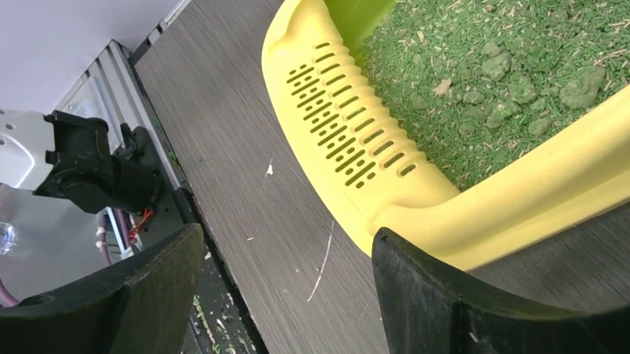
In the pointing direction, the distance still to close between the jaws and the shallow yellow plastic litter box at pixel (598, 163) is 40 mm.
The horizontal offset in the image from the tool tip to the shallow yellow plastic litter box is 148 mm to the right.
